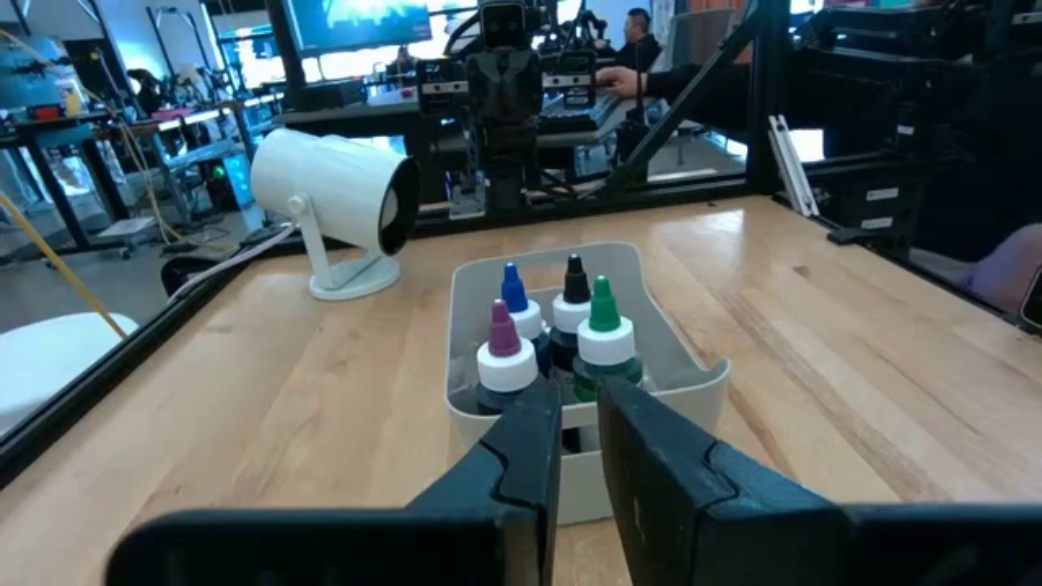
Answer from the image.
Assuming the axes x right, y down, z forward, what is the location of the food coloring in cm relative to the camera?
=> [-0.9, 3.1, 24.4]
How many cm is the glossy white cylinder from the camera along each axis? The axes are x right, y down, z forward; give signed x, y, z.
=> [-19.2, -11.3, 53.0]
